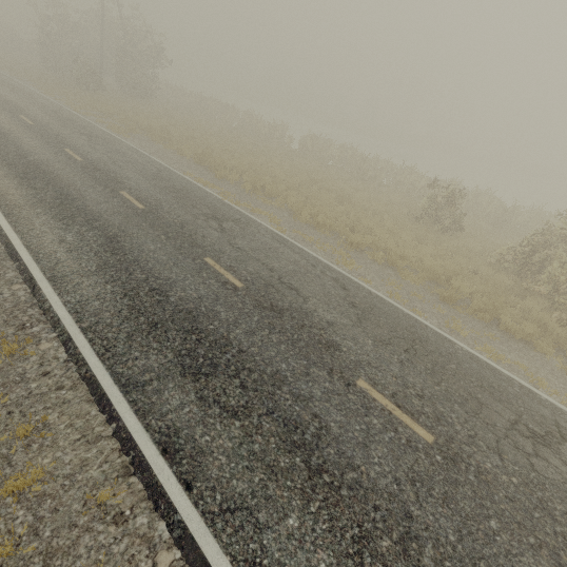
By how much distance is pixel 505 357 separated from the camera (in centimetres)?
882

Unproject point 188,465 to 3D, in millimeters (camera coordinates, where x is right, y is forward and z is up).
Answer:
(-1274, 4388, -2417)

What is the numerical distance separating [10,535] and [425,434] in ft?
18.8

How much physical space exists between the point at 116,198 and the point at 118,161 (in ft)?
14.4

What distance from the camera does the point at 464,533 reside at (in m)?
4.45

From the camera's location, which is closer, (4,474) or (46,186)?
(4,474)

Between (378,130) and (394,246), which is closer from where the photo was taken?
(394,246)

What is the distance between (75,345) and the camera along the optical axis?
18.5 ft

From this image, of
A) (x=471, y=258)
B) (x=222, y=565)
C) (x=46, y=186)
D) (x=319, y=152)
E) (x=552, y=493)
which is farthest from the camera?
(x=319, y=152)

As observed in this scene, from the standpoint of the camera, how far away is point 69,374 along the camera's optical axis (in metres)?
5.24

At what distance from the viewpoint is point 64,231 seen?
27.9 feet

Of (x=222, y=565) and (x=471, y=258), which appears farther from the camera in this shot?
(x=471, y=258)

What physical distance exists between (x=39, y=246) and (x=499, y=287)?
1356cm

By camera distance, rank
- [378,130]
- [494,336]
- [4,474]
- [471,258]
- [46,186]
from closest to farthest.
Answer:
[4,474], [494,336], [46,186], [471,258], [378,130]

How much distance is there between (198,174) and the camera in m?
16.2

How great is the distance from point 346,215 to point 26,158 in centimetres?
1326

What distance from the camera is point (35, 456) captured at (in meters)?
4.16

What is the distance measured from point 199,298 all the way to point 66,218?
4.94 metres

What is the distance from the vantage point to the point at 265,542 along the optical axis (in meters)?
3.87

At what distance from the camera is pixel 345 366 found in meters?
6.63

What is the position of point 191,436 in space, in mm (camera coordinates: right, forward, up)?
(-1322, 4714, -2186)

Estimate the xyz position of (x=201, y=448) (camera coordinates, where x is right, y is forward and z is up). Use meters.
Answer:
(-1.14, 4.61, -2.30)
